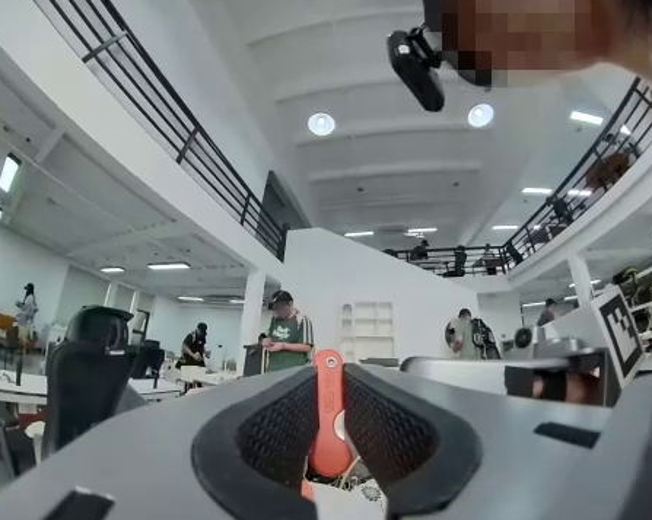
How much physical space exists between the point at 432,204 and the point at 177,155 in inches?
261.88

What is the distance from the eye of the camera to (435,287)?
3.981 metres

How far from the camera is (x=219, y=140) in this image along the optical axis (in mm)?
3048

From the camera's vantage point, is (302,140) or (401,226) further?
(401,226)

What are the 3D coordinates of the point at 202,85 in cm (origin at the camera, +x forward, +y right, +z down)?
(249.7, -182.6, -257.9)

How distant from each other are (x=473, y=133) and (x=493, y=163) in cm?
125.1

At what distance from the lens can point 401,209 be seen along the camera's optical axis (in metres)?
6.745

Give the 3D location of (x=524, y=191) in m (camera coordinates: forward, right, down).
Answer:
(5.280, 6.140, -2.168)

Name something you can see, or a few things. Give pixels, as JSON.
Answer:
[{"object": "utility knife", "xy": [327, 420]}]

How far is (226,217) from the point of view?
2874mm

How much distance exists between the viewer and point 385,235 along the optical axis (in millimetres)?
7516

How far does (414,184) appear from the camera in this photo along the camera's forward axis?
5813mm

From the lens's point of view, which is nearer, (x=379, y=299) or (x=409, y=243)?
(x=379, y=299)

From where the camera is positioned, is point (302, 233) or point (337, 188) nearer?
point (302, 233)

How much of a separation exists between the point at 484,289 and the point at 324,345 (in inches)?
170.63

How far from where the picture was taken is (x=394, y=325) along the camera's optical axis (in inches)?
147.21

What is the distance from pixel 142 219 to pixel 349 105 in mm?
4322

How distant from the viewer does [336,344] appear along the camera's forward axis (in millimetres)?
3703
